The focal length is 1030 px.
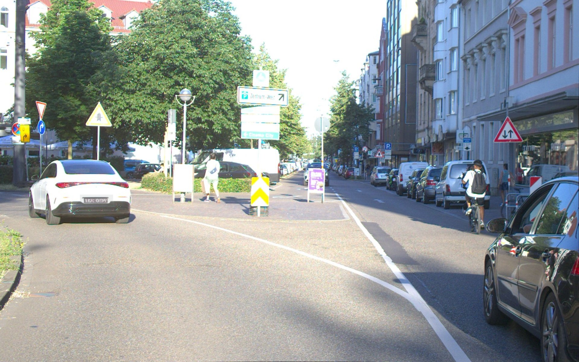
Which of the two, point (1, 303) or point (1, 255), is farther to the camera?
point (1, 255)

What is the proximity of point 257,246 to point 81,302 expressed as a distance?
770 centimetres

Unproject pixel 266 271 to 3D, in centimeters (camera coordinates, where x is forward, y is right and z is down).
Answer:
(1460, -30, 132)

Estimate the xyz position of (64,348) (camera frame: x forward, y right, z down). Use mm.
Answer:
(8530, -1841, 1401)

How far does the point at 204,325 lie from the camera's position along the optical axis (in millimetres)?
9737

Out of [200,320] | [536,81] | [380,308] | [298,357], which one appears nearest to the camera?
[298,357]

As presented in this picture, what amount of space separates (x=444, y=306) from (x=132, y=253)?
7.12m

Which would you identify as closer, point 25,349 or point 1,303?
point 25,349

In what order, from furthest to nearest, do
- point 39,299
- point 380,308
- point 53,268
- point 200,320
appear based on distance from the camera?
1. point 53,268
2. point 39,299
3. point 380,308
4. point 200,320

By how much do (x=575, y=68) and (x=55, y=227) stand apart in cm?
2223

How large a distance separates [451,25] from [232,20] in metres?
20.9

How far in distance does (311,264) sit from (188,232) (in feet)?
21.8

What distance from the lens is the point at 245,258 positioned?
639 inches

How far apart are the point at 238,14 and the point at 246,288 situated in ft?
164

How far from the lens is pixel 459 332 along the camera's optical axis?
953cm

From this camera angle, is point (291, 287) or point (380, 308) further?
point (291, 287)

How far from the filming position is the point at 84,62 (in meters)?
58.1

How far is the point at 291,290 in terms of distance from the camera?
1234 centimetres

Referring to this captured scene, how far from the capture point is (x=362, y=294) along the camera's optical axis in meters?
12.2

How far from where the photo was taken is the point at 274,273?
1429cm

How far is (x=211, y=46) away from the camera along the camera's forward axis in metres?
51.2

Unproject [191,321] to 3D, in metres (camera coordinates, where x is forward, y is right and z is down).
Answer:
(10.12, -0.94, 1.40)

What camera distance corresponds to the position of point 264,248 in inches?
713
